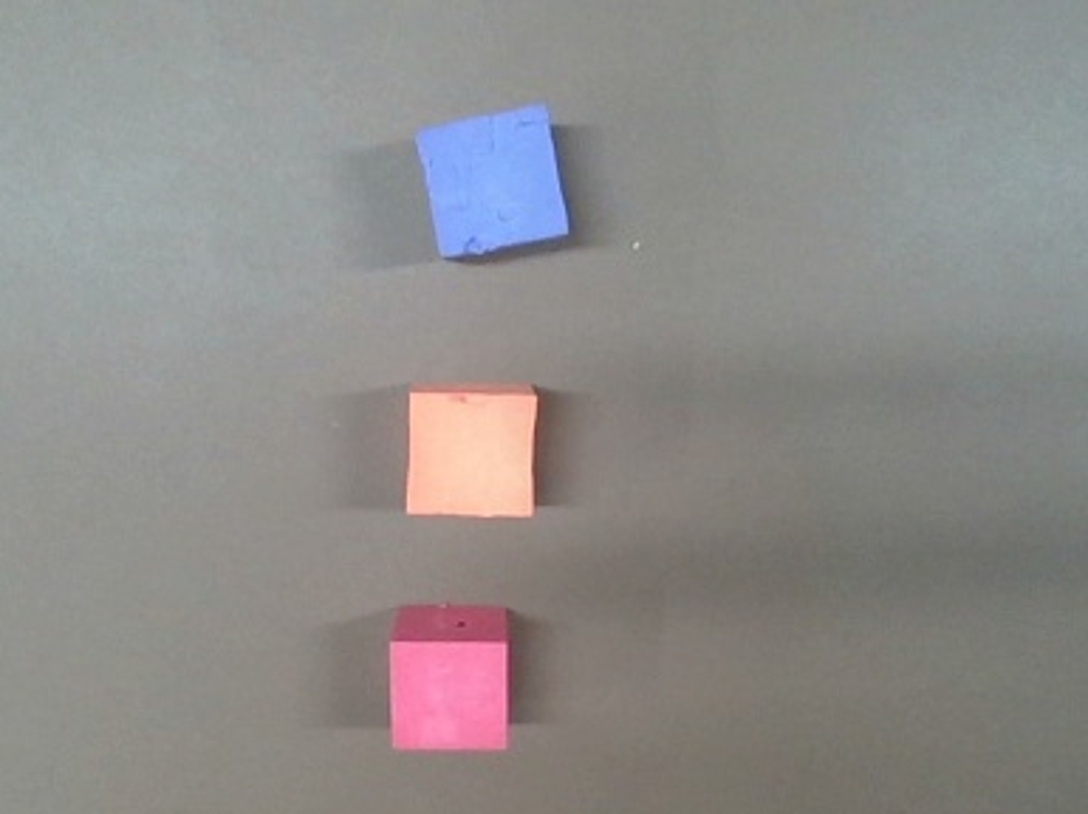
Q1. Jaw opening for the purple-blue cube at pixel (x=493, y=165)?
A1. Roughly 59 millimetres.

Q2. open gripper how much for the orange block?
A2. Roughly 59 millimetres.

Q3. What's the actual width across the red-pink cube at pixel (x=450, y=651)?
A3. Roughly 59 millimetres.

